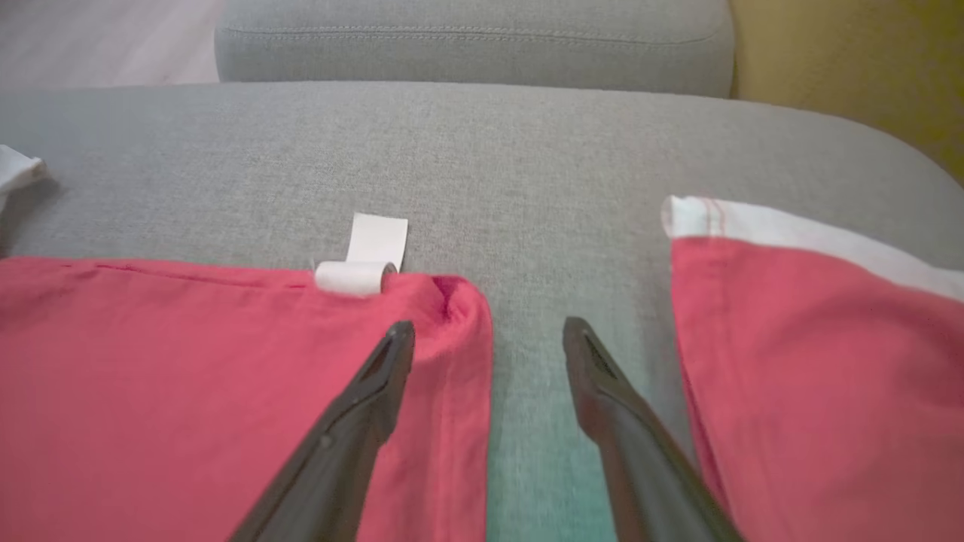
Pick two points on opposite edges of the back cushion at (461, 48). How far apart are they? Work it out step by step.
True size ≈ 51.1 cm
Edge pixels: (215, 48), (733, 48)
Apparent size = 733 - 215 = 518 px
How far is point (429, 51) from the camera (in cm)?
33.9
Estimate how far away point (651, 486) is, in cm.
6.3
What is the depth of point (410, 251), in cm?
17.1
